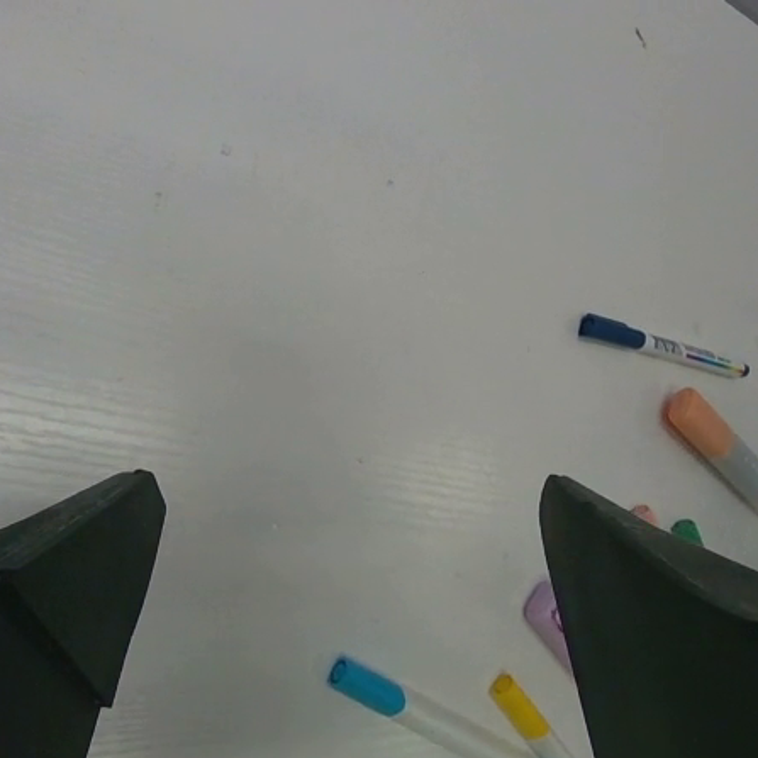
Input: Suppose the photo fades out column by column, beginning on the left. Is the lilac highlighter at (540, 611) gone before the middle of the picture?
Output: no
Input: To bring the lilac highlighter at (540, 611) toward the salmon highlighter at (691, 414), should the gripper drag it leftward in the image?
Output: no
